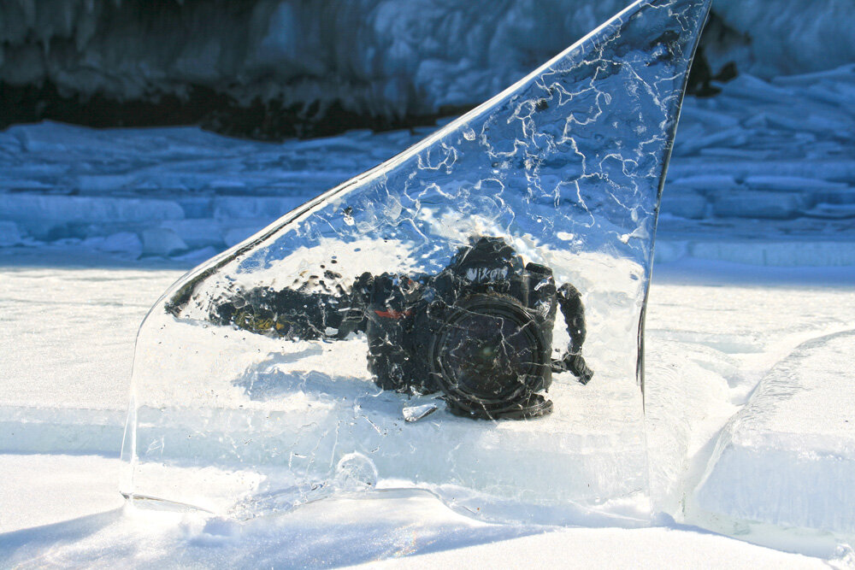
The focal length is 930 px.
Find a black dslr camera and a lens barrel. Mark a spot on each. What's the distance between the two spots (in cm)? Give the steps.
Black dslr camera: pixel (442, 330), depth ≈ 65.8 cm
Lens barrel: pixel (491, 358), depth ≈ 65.5 cm
Difference across the image ≈ 3.9 cm
Depth difference = 65.8 − 65.5 = 0.3 cm
Distance = √(difference across the image² + depth difference²) = √(3.9² + 0.3²) = 3.9 cm
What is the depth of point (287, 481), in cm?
65.2
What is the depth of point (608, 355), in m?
0.69
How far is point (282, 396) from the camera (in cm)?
67.9
